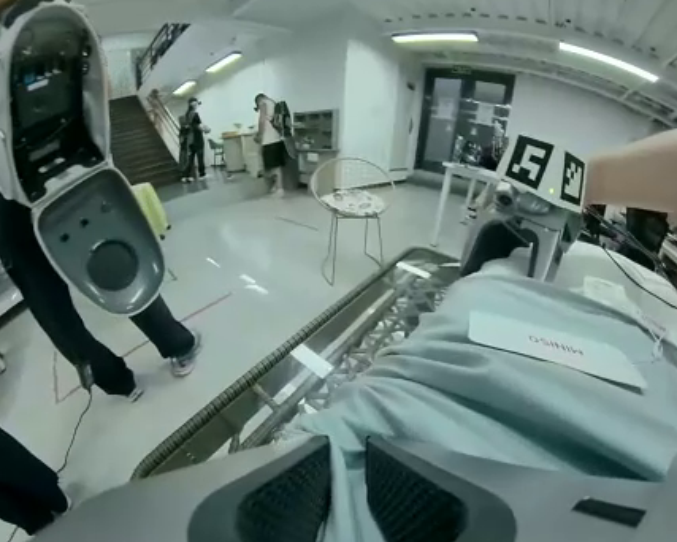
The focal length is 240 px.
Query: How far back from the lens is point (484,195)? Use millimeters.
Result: That's 3056mm.
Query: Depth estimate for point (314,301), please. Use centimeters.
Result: Estimated at 144.1cm.
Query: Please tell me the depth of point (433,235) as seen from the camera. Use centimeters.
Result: Somewhere near 222.5cm.
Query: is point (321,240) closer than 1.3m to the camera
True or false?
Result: False.
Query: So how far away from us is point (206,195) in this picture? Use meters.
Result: That's 3.271m.
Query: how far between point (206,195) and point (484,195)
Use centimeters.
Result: The distance is about 390.8cm.
